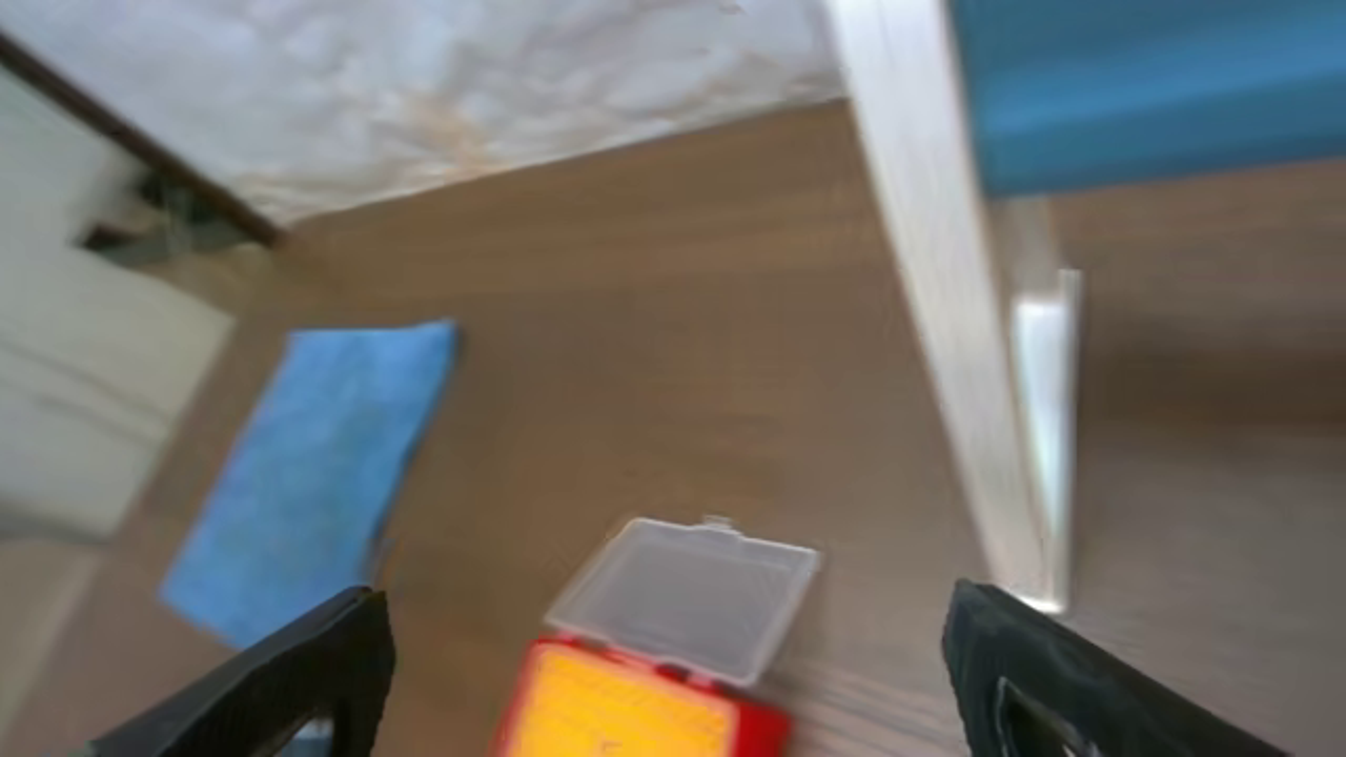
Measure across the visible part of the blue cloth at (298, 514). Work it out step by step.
Real size ≈ 31.1 cm
Edges: (233, 643), (394, 329)
Size in the image = √((394 - 233)² + (643 - 329)²) = 353 px
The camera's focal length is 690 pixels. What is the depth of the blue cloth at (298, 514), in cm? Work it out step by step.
Distance from the camera = focal length · real size / size in the image = 690 · 31.1 / 353 = 60.8 cm
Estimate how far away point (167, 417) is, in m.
1.52
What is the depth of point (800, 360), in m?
0.42
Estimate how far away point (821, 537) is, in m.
0.36
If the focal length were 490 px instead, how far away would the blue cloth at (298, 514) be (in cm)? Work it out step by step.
Distance from the camera = focal length · real size / size in the image = 490 · 31.1 / 353 = 43.2 cm
